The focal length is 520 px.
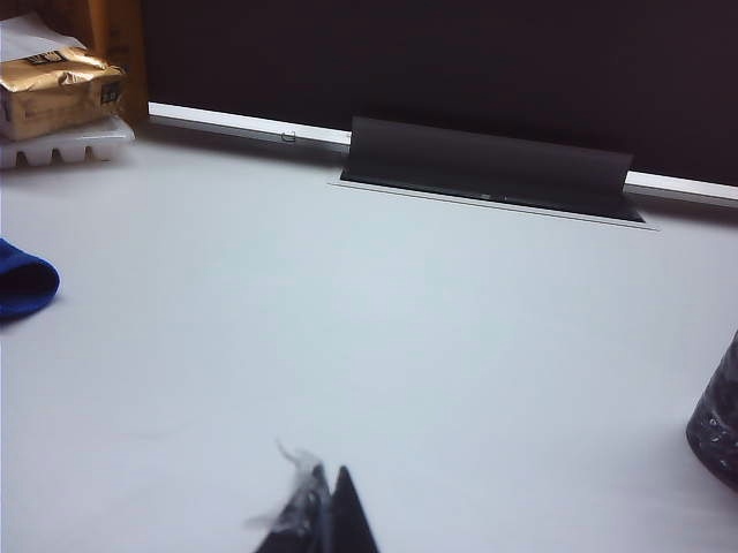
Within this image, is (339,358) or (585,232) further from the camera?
(585,232)

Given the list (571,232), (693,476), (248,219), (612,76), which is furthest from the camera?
(612,76)

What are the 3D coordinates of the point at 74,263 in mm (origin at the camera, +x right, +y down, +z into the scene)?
(-242, -12, 419)

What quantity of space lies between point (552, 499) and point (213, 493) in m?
0.175

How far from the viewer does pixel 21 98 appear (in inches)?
20.51

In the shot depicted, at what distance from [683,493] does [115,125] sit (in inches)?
25.84

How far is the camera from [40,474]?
0.840 ft

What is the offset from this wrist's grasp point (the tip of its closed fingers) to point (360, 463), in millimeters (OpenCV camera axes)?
(-1, 63, 189)

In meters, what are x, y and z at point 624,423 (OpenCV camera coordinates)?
(0.156, 0.093, 0.335)

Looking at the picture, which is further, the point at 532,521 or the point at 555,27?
the point at 555,27

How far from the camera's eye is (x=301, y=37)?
686mm

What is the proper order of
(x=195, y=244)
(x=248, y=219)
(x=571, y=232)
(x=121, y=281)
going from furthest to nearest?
(x=571, y=232), (x=248, y=219), (x=195, y=244), (x=121, y=281)

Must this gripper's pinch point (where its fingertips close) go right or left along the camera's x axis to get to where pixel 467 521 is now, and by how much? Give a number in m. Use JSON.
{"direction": "right", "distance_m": 0.053}

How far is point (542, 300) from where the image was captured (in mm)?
455

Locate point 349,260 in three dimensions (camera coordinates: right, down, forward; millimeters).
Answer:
(-26, -15, 475)

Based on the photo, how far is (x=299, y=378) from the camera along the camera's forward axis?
1.101 ft

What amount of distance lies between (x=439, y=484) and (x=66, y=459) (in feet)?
0.627

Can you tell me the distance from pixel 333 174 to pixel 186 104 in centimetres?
26.5

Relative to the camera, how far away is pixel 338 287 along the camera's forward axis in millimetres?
434

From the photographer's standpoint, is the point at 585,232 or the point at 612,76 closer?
the point at 585,232

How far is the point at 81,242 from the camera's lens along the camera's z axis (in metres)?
0.449

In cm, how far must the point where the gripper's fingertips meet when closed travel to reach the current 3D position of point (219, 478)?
19.6

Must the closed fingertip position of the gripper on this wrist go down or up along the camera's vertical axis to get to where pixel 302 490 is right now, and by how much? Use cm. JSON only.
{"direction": "down", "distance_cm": 6.9}

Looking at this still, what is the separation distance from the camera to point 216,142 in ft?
2.340

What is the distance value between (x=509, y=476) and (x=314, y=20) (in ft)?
1.982

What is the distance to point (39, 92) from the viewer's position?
53.5 cm

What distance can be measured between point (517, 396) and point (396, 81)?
0.499 m
